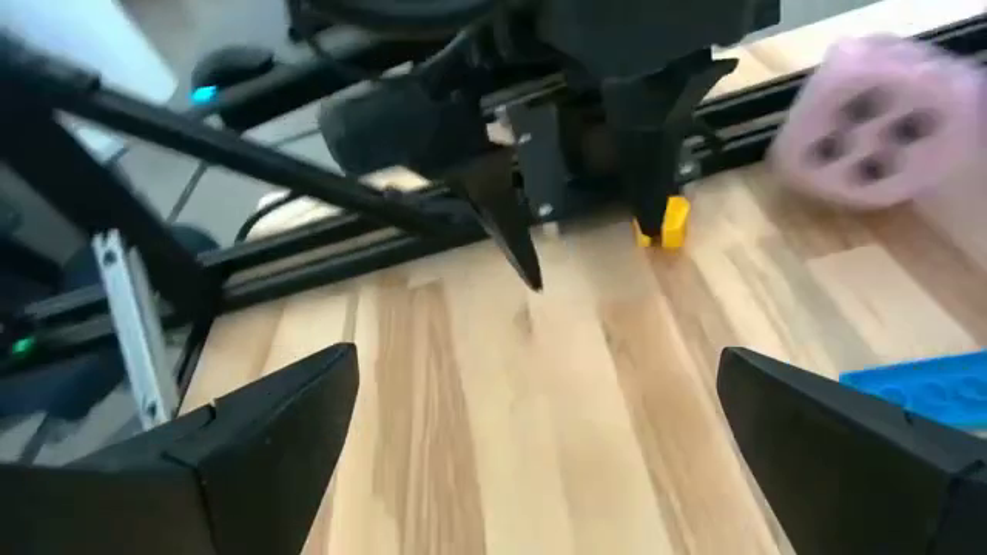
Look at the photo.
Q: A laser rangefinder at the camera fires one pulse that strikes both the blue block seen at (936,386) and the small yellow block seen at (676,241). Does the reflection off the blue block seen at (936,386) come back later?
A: no
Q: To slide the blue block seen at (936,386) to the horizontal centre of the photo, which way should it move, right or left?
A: left
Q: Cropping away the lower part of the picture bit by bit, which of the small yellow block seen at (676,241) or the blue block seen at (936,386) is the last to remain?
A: the small yellow block
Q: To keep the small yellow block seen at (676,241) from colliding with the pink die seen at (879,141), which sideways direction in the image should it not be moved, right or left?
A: right
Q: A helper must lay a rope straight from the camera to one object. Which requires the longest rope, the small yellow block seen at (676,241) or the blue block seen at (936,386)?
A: the small yellow block
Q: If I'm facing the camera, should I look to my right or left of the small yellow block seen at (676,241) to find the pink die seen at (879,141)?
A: left
